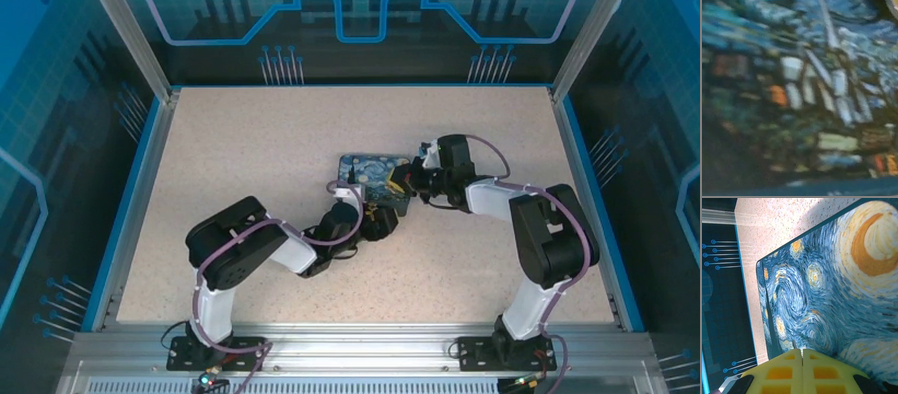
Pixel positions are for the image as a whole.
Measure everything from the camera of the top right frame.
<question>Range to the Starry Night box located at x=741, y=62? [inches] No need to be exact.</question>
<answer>2 in.</answer>
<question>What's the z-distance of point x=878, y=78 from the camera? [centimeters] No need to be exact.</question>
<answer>It's 7 cm away.</answer>
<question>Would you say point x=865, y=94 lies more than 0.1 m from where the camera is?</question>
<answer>No.</answer>
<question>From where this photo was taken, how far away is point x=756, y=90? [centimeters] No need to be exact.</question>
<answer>About 5 cm from the camera.</answer>
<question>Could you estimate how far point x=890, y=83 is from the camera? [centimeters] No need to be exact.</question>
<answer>Looks like 7 cm.</answer>
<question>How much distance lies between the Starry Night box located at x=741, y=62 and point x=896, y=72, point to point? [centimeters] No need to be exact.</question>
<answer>They're about 4 cm apart.</answer>
